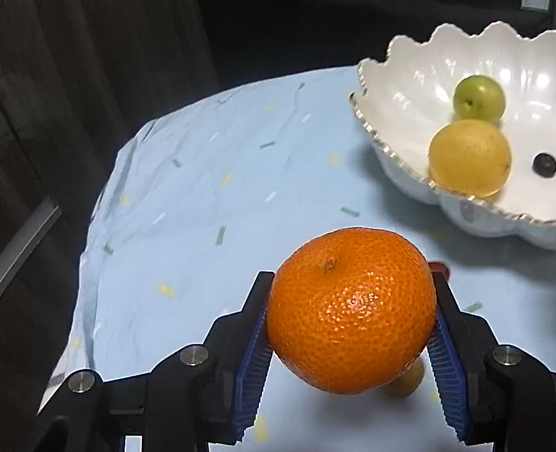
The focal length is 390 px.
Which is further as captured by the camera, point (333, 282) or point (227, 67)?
point (227, 67)

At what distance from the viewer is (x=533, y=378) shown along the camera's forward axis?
63 millimetres

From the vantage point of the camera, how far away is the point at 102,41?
0.507 metres

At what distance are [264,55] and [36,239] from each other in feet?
1.586

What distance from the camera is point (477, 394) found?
0.065 m

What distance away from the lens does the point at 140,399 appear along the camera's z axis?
0.251 ft

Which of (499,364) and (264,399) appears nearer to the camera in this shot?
(499,364)

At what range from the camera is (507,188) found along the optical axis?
25.8 centimetres

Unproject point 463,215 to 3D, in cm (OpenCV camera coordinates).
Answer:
(10.4, -0.5, 20.3)

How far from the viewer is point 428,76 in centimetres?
33.4

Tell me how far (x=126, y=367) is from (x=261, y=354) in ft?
0.576

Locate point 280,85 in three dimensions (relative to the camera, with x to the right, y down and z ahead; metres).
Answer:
(0.000, -0.163, 0.442)

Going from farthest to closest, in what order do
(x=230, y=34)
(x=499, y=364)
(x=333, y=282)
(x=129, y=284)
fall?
(x=230, y=34) > (x=129, y=284) > (x=333, y=282) > (x=499, y=364)

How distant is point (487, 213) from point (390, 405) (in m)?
0.114

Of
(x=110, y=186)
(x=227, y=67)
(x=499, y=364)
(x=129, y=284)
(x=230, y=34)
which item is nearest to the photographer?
(x=499, y=364)

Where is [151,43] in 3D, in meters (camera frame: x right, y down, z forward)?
(-0.229, -0.303, 0.600)

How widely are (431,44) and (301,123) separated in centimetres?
15.4

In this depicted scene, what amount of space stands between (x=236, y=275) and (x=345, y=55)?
0.473m

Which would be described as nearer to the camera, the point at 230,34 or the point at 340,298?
the point at 340,298

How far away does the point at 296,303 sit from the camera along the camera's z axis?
93 mm

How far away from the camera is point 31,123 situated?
0.435 meters

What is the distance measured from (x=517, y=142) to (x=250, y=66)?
0.525 metres

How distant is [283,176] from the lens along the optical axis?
12.92 inches
